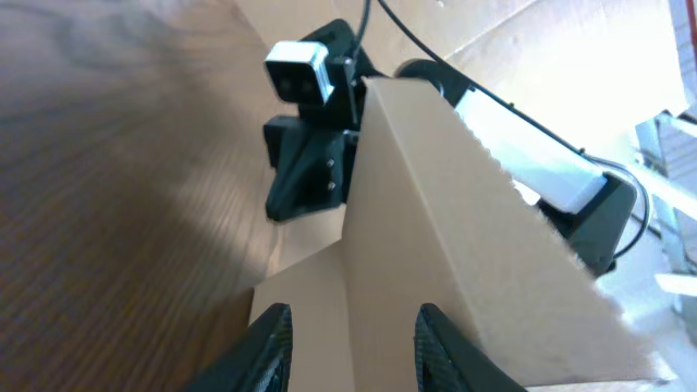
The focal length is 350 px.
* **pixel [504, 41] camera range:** 79 centimetres
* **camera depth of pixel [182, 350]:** 24 centimetres
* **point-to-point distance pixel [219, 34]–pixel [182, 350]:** 55 centimetres
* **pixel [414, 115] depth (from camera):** 17 centimetres
